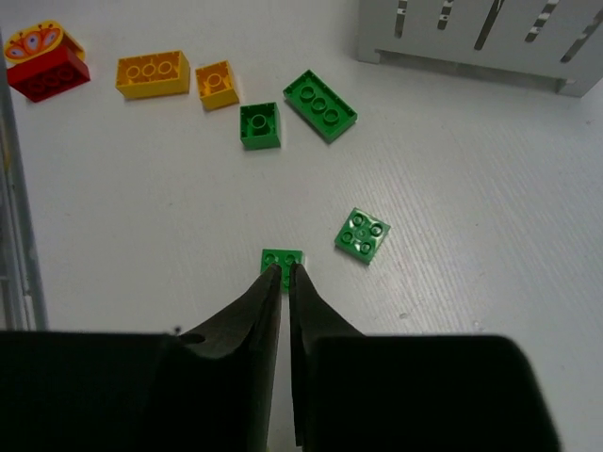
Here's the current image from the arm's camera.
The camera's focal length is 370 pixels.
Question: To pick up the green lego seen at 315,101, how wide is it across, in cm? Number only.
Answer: 3

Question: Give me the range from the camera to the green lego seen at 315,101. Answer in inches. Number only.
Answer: 13

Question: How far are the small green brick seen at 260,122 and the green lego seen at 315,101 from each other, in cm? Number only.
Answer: 5

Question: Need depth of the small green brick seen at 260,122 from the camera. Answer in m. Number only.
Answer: 0.32

